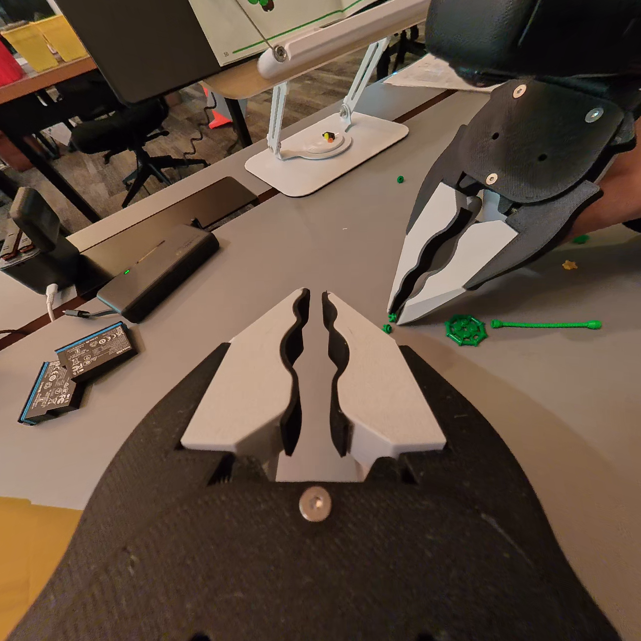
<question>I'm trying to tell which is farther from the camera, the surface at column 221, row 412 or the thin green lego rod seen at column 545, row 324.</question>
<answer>The thin green lego rod seen at column 545, row 324.</answer>
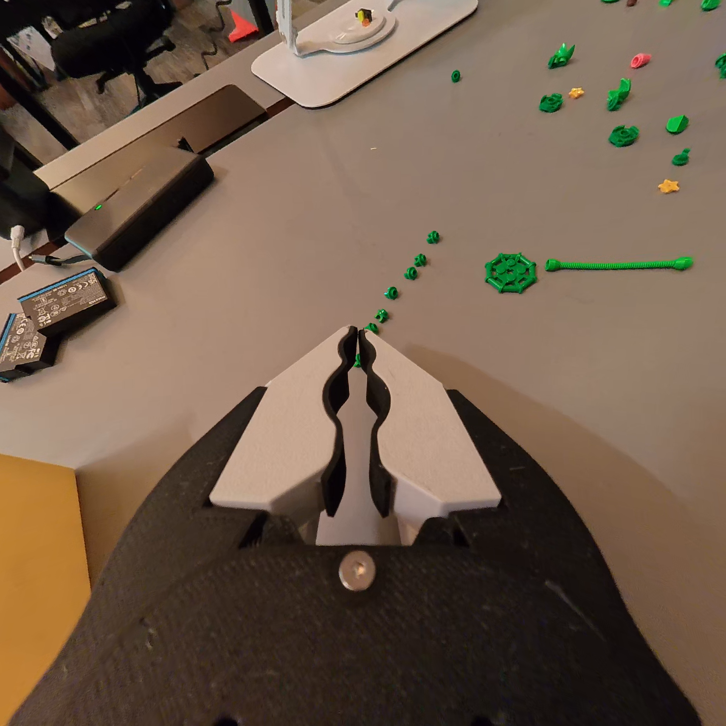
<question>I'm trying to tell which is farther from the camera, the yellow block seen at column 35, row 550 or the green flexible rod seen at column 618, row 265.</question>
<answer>The green flexible rod.</answer>
